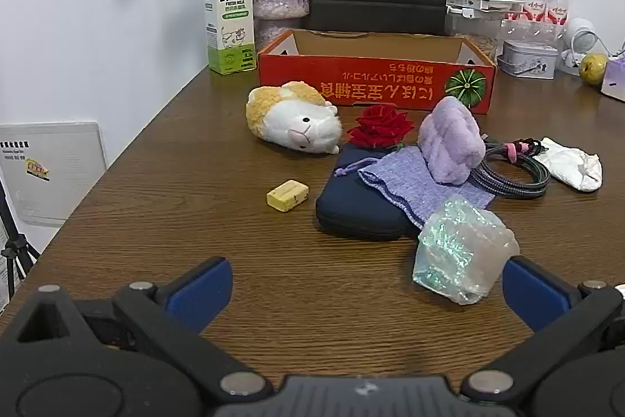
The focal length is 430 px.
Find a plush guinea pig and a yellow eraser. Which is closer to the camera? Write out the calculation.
Plush guinea pig: pixel (292, 116), depth ≈ 42.1 cm
Yellow eraser: pixel (286, 196), depth ≈ 34.5 cm
Comparison: 34.5 < 42.1
Answer: yellow eraser
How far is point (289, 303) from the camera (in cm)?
25.2
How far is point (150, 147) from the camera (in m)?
0.45
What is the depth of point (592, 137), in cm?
53.0
